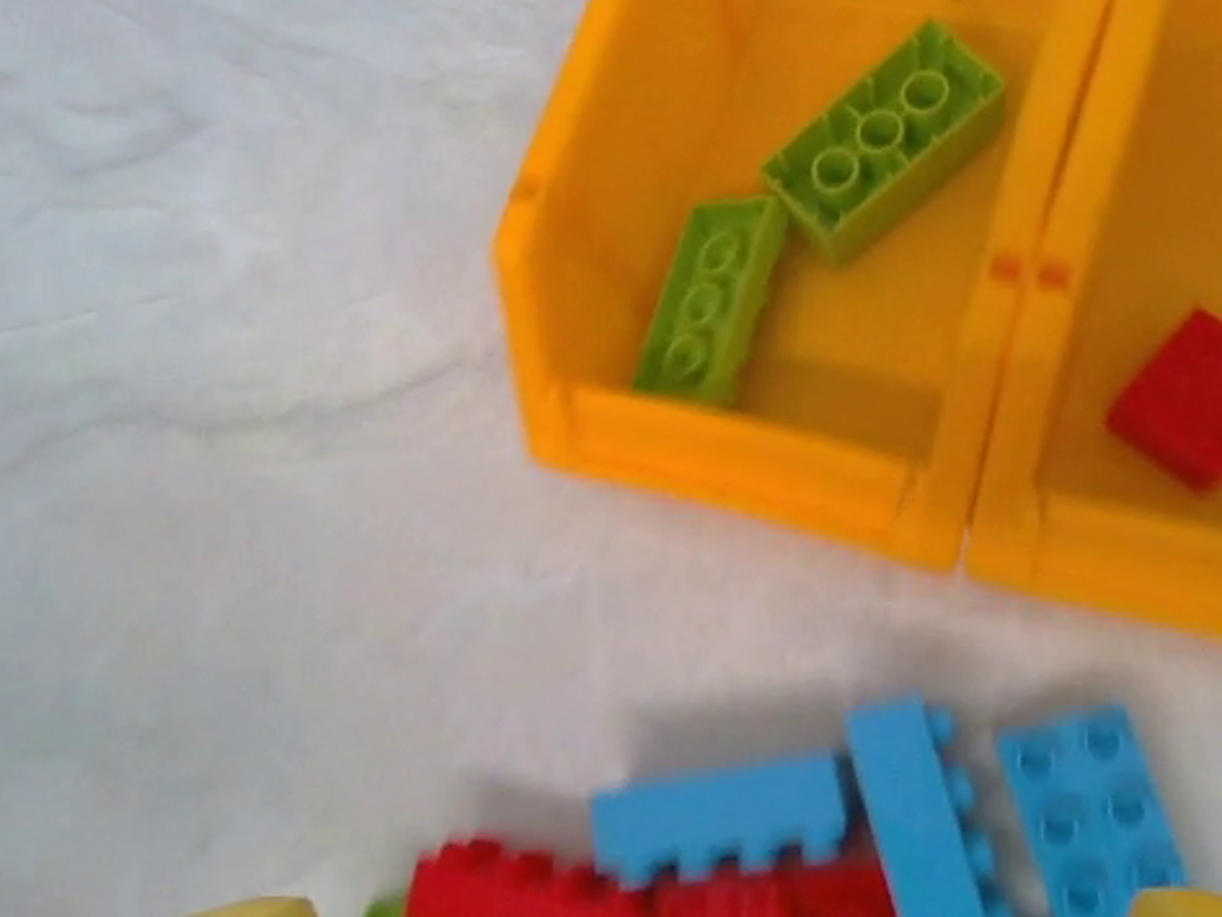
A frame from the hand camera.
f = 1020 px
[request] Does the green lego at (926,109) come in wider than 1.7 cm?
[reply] yep
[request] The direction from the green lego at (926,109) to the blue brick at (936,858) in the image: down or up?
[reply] down
